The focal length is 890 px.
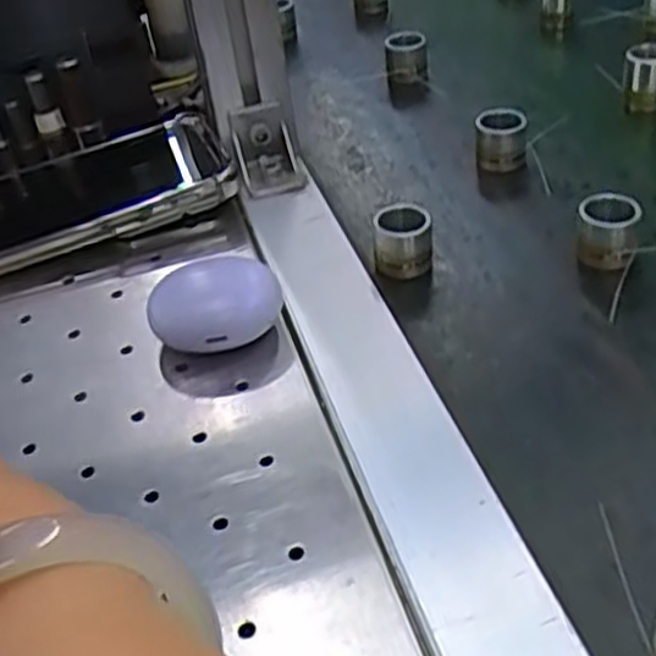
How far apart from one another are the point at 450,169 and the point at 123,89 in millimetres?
192

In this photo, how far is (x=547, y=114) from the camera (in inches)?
18.04

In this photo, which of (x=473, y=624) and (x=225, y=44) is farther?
(x=225, y=44)

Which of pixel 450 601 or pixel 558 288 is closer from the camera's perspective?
pixel 450 601

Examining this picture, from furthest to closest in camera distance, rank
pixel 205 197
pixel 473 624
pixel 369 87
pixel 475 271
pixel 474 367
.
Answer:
pixel 369 87 > pixel 205 197 > pixel 475 271 > pixel 474 367 > pixel 473 624

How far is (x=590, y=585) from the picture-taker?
0.887ft

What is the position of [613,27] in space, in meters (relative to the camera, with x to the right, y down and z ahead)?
(0.183, -0.193, 0.559)

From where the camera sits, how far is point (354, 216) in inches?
16.75

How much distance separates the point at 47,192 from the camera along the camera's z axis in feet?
1.61

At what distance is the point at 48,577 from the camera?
0.522 ft

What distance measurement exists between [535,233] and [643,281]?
58 mm

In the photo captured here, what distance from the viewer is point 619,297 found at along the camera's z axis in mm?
355

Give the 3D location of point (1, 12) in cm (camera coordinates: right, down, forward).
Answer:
(-17.4, -16.8, 46.8)

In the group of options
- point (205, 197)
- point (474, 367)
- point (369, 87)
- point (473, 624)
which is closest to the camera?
point (473, 624)

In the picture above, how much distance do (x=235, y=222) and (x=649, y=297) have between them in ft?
0.64

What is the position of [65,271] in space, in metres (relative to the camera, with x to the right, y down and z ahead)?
(-0.124, -0.027, 0.420)

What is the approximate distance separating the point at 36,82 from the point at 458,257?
0.24 m

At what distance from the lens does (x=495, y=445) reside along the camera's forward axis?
30.6 centimetres

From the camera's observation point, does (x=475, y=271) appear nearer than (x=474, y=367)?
No

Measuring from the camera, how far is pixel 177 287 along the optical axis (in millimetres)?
359

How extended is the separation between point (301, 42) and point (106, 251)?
228mm

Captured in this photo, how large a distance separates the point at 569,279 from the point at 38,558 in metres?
0.27

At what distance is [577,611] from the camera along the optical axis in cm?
26.7
